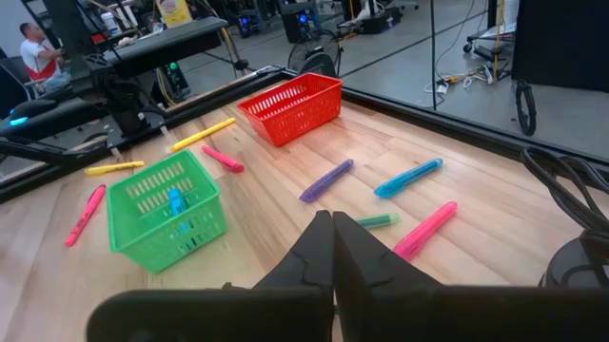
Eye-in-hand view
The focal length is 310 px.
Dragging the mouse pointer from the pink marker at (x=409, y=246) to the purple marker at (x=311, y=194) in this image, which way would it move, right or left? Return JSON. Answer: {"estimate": "left"}
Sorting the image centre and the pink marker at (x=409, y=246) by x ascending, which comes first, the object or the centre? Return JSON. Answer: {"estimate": "the centre"}
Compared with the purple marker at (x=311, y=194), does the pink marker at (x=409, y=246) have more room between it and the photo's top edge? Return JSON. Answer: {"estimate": "yes"}
